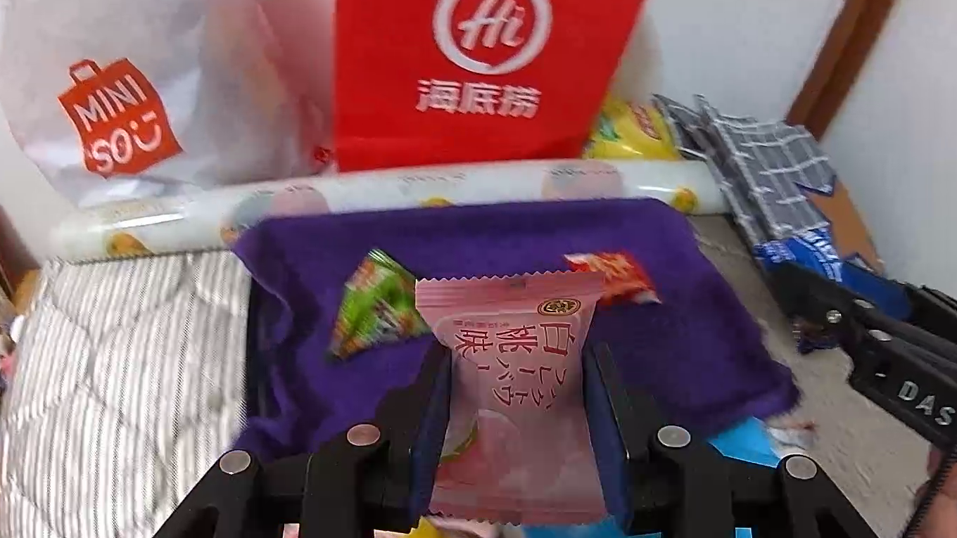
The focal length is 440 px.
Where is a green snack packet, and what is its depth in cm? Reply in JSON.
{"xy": [378, 299], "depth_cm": 22.4}
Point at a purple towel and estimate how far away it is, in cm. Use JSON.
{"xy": [695, 350], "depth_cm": 29.7}
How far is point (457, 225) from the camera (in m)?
0.310
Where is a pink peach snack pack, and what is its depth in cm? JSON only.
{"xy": [516, 461], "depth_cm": 10.4}
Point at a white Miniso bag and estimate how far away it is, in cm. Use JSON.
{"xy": [184, 48], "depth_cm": 18.1}
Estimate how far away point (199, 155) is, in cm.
23.6
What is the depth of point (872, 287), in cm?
15.2
